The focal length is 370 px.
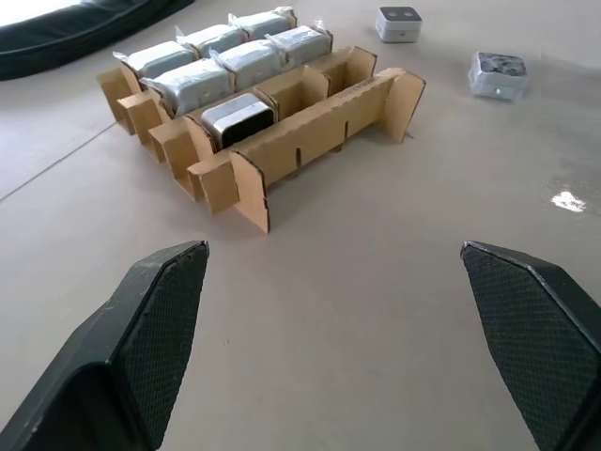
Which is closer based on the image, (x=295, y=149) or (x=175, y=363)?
(x=175, y=363)

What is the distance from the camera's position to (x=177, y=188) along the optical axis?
235 millimetres

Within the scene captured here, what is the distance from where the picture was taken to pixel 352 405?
154 millimetres

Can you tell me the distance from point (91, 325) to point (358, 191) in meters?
0.196

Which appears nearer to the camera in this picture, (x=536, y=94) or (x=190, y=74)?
(x=190, y=74)

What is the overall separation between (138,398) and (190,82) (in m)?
0.209

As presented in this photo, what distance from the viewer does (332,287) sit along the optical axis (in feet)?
0.631

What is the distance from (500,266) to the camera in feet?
0.279

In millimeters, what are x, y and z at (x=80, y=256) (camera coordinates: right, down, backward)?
(-116, 14, -196)

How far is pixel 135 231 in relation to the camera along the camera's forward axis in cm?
21.0

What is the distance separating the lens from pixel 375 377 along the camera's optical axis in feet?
0.532

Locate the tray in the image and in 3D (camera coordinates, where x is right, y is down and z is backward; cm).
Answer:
(311, 122), at (0.7, -6.5, -22.5)

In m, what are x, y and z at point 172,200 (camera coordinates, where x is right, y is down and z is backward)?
(-0.078, -0.018, -0.227)

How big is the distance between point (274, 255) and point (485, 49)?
319 mm

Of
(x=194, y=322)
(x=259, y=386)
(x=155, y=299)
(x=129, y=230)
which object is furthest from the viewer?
(x=129, y=230)

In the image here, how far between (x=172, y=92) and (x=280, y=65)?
0.270ft

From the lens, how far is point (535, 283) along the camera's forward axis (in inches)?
2.87

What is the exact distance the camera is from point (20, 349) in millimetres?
162
